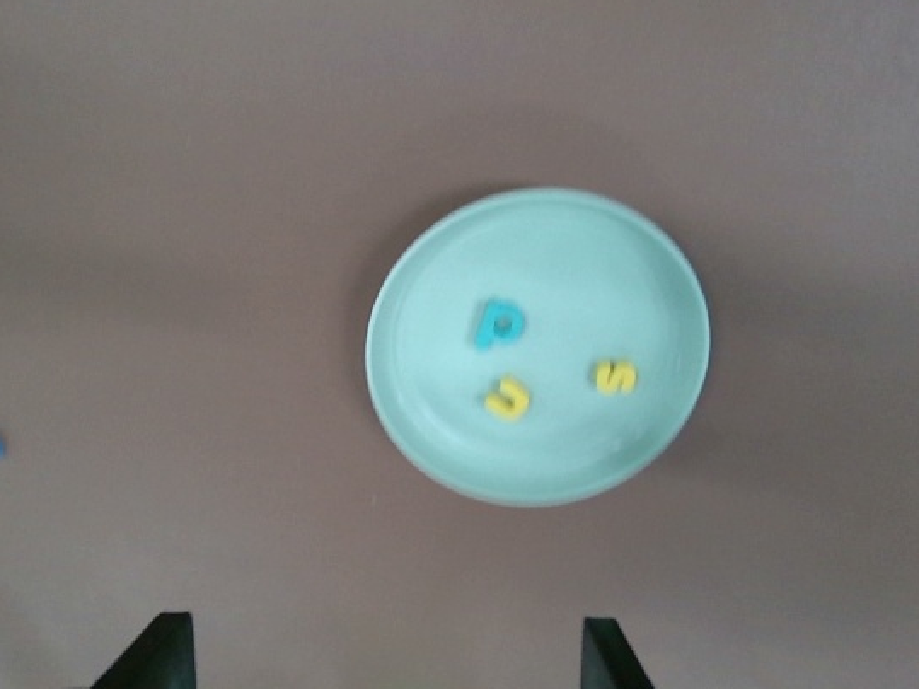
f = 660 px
end effector tip to the green plate near [418, 408] distance (centimeters) = 26
